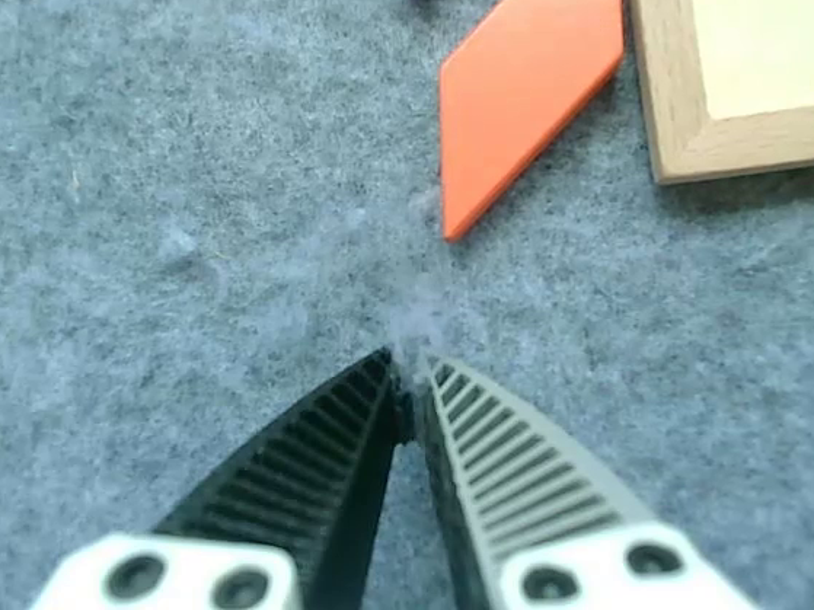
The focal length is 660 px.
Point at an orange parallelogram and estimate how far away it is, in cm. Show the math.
Location: (530, 64)
Opposite edges: (478, 26), (575, 114)
Size in the image = sqrt((575 - 478)^2 + (114 - 26)^2) = 131 px
Actual size ≈ 2.6 cm
Distance = focal length * actual size / size in the image = 660 * 2.6 / 131 = 13.1 cm
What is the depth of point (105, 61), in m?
0.15
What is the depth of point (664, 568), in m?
0.07
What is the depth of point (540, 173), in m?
0.13
